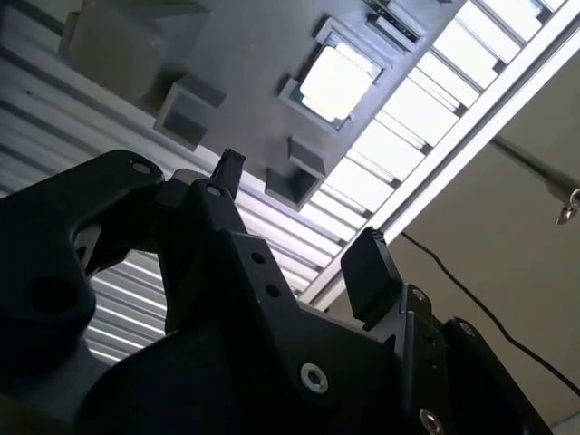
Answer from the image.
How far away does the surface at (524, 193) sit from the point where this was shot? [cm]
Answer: Around 122.4 centimetres
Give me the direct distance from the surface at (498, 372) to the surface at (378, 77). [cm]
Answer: Around 21.9 centimetres
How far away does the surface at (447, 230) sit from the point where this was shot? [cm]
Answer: Around 130.4 centimetres
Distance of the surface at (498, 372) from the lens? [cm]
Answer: Around 9.5 centimetres
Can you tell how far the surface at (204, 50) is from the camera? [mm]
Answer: Around 260 millimetres
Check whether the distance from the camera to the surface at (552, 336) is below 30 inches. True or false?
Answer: False
